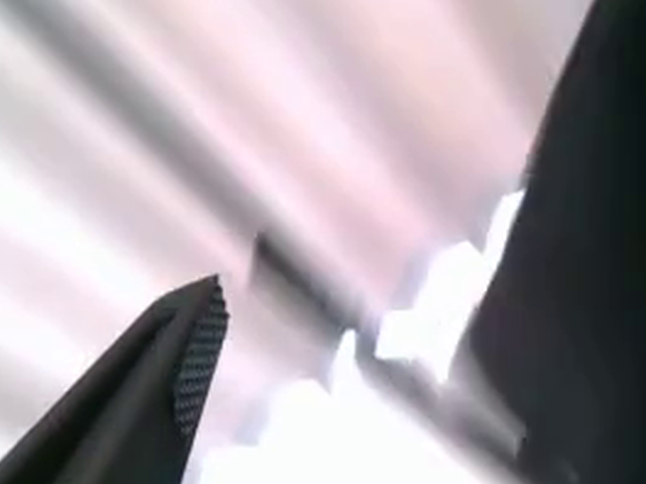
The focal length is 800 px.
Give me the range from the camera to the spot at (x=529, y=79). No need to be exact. 1.3 m
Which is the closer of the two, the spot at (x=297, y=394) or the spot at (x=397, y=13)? the spot at (x=397, y=13)
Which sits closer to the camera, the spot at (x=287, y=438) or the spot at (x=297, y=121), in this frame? the spot at (x=297, y=121)
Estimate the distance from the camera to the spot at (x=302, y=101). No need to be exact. 1.2 m
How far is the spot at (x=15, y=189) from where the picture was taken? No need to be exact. 1.1 m
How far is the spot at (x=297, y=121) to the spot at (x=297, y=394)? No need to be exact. 0.5 m
